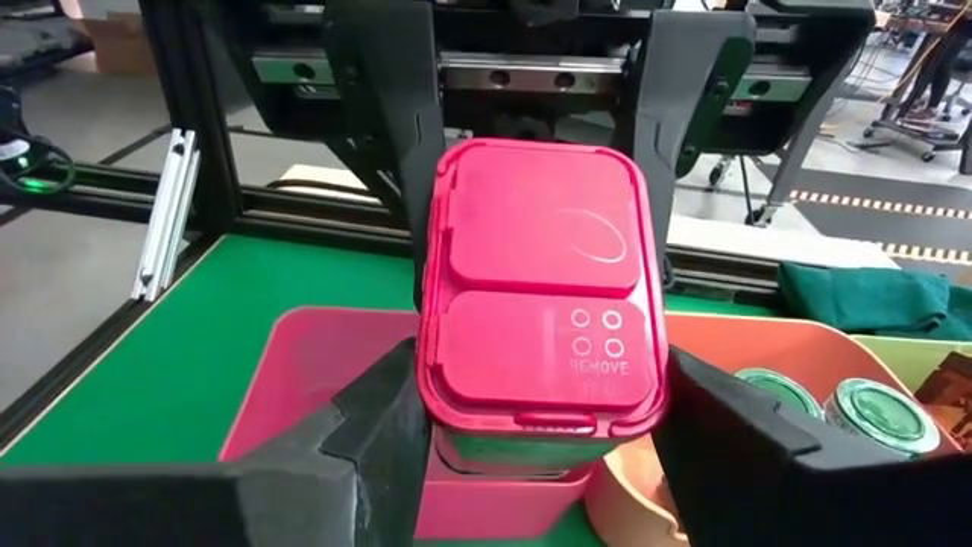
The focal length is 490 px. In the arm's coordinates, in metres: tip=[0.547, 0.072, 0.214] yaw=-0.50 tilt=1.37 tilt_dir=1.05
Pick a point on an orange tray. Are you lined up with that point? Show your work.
Orange tray: pixel (798, 348)
Where the gripper would land if it went straight down: (539, 360)
Error right in the picture ≈ 0.222 m
Error up in the picture ≈ 0.188 m
Picture right, in the arm's axes = (cos(yaw), sin(yaw)) = (cos(-0.50), sin(-0.50)) = (0.878, -0.479)
Picture up, in the arm's axes = (-sin(yaw), cos(yaw)) = (0.479, 0.878)
Move = error right × picture right + error up × picture up = 0.222 × (0.878, -0.479) + 0.188 × (0.479, 0.878) = (0.285, 0.059) m
Target = tip + move = (0.547, 0.072) + (0.285, 0.059) = (0.832, 0.131) m
Distance to move = √(0.285² + 0.059²) = 0.291 m
Lined up (within 0.02 m)? 0.291 ≥ 0.02, so no
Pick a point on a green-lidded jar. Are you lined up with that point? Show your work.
Green-lidded jar: pixel (875, 412)
Where the gripper would land if it went straight down: (539, 360)
Error right in the picture ≈ 0.187 m
Error up in the picture ≈ 0.085 m (measured in the arm's xy plane; from this camera angle, the point appears below the landing spot)
Picture right, in the arm's axes = (cos(yaw), sin(yaw)) = (cos(-0.50), sin(-0.50)) = (0.878, -0.479)
Picture up, in the arm's axes = (-sin(yaw), cos(yaw)) = (0.479, 0.878)
Move = error right × picture right + error up × picture up = 0.187 × (0.878, -0.479) + 0.085 × (0.479, 0.878) = (0.205, -0.015) m
Target = tip + move = (0.547, 0.072) + (0.205, -0.015) = (0.752, 0.057) m
Distance to move = √(0.205² + (-0.015)²) = 0.206 m
Lined up (within 0.02 m)? 0.206 ≥ 0.02, so no
